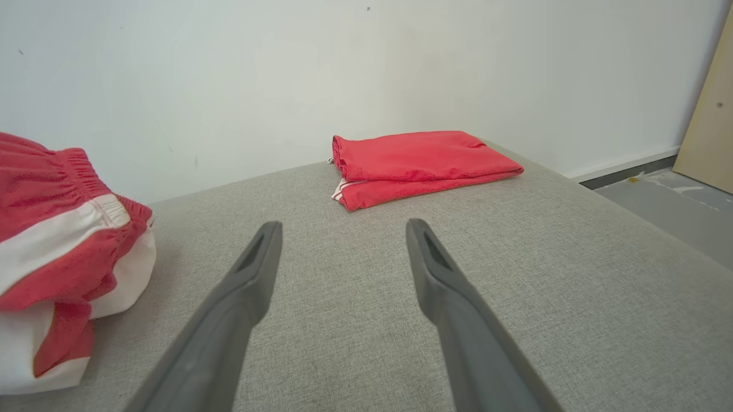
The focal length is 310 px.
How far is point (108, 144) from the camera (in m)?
0.546
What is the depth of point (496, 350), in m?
0.066
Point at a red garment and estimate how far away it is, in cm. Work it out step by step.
Pixel: (398, 166)
Edges: (342, 173), (520, 165)
Span in pixels = sqrt((520 - 342)**2 + (173 - 165)**2) = 178 px
Physical span ~ 20.0 cm
Distance from the camera = focal length * physical span / span in pixels = 310 * 20.0 / 178 = 34.8 cm
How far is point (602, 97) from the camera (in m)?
0.705
